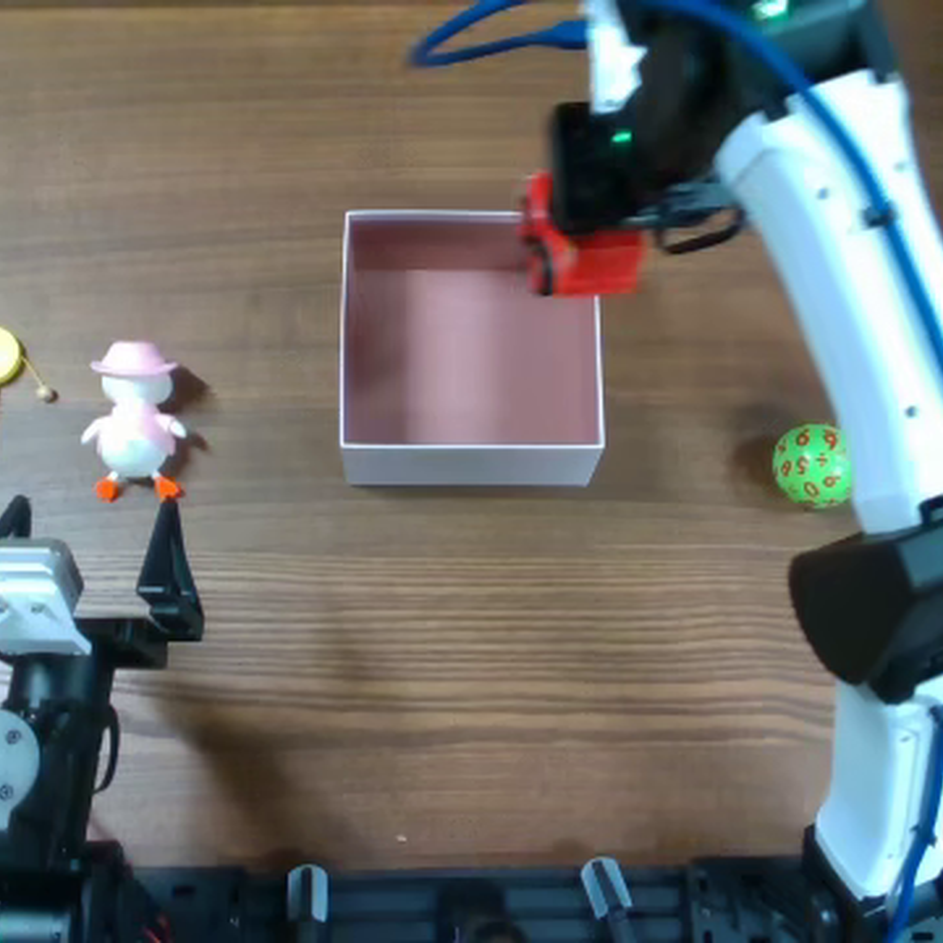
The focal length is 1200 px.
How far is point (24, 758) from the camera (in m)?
0.589
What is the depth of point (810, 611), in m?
0.560
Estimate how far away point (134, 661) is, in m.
0.721
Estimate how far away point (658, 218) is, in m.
0.670
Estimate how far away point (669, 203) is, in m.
0.663
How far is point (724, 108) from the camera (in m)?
0.497
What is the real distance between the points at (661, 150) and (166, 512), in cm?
35.8
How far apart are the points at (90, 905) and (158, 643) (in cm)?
15.4
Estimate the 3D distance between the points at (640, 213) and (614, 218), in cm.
1.5
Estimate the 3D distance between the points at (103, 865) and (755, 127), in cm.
50.8
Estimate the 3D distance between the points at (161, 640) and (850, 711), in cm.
39.8
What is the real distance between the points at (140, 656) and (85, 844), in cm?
11.6
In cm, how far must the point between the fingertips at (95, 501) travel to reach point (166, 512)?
5.4
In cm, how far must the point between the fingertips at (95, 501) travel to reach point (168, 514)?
5.5
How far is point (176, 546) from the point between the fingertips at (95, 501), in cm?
6.1
